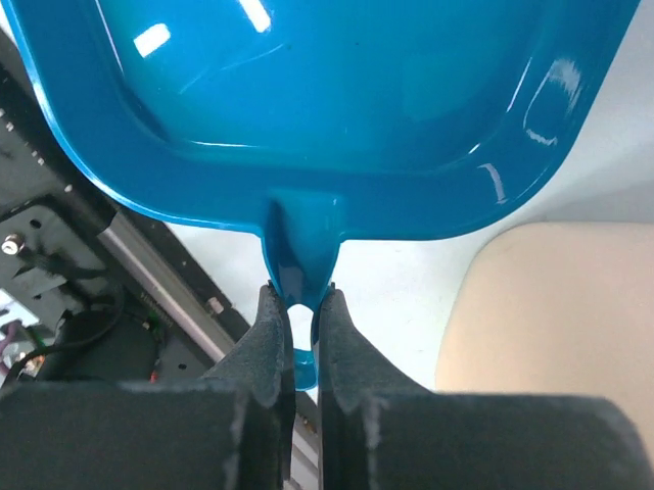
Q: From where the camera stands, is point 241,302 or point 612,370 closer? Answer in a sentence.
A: Looking at point 241,302 and point 612,370, what sits nearer the lens is point 612,370.
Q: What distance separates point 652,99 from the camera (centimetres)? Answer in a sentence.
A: Point 652,99 sits 24.1 cm from the camera.
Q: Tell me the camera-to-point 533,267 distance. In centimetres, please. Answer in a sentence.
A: In camera coordinates, point 533,267 has a depth of 25.1 cm.
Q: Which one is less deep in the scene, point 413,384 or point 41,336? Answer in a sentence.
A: Between point 413,384 and point 41,336, the lens is nearest to point 413,384.
